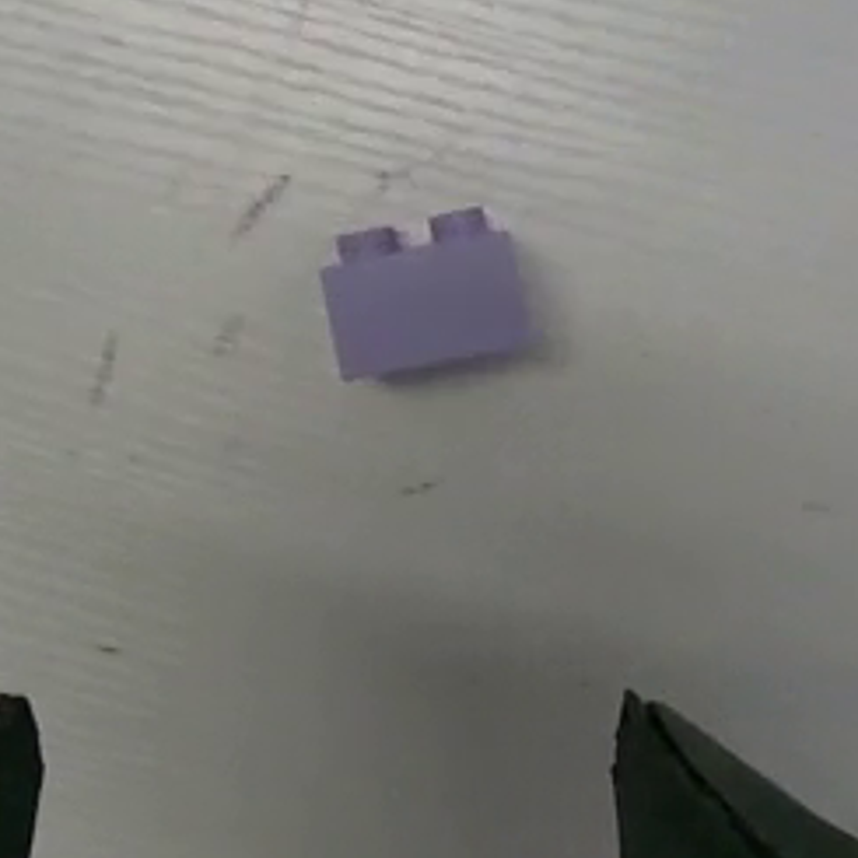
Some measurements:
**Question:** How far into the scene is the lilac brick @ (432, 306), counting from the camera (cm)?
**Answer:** The camera is 22.7 cm from the lilac brick @ (432, 306).

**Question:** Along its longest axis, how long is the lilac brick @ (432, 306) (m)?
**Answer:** It's 0.031 m long.

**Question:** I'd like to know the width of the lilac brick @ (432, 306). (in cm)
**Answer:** Best guess: 1.9 cm.

